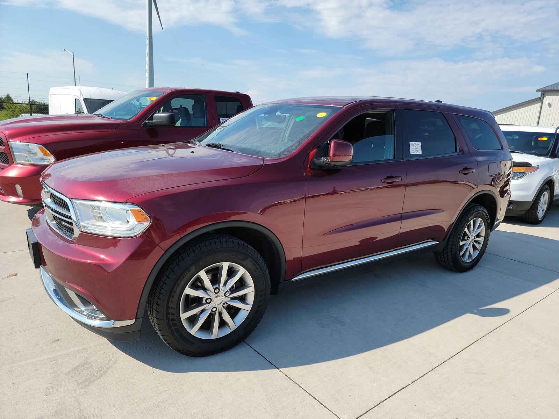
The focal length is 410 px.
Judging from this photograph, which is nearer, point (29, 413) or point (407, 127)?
point (29, 413)

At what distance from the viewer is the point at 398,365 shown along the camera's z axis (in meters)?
2.76

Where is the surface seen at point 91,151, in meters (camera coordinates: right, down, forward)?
(-2.35, -0.73, 5.09)

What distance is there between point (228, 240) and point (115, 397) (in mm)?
1100

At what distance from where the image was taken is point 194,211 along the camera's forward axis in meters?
2.43

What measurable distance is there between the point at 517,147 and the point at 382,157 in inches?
235

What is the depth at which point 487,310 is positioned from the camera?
365cm

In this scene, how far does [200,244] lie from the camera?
98.0 inches

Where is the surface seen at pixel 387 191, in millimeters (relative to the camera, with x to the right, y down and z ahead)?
(923, -152, 3481)

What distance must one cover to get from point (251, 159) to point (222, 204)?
0.56 metres

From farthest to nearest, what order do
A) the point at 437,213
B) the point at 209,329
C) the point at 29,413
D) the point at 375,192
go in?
the point at 437,213 → the point at 375,192 → the point at 209,329 → the point at 29,413

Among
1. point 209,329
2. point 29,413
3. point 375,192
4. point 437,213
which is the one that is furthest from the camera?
point 437,213

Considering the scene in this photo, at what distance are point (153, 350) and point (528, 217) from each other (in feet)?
22.6

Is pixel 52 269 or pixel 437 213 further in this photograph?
pixel 437 213

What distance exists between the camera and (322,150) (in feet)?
10.1

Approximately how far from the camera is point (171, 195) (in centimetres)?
238

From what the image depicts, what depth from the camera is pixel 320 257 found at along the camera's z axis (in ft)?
10.4

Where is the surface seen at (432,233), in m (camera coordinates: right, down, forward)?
(1.54, 0.24, 4.08)

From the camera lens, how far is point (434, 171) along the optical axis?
3870mm

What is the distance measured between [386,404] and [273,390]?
669 millimetres

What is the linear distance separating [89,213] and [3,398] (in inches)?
43.9

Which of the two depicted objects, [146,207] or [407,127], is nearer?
[146,207]

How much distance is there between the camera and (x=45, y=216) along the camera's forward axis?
9.33 ft
